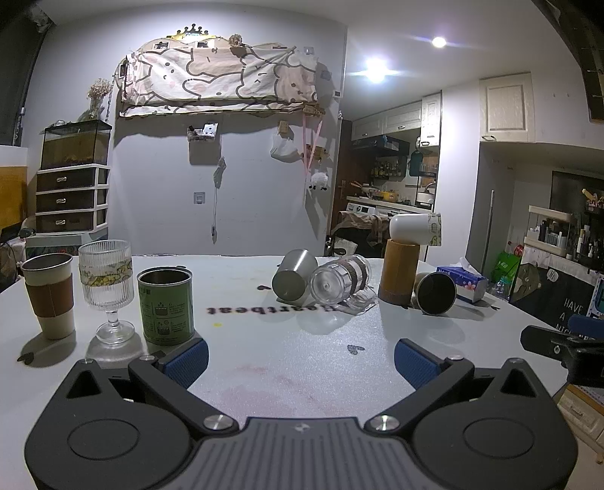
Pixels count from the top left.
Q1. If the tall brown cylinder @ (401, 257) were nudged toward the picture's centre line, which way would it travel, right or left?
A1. left

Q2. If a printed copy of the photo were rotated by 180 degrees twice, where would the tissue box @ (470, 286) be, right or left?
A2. right

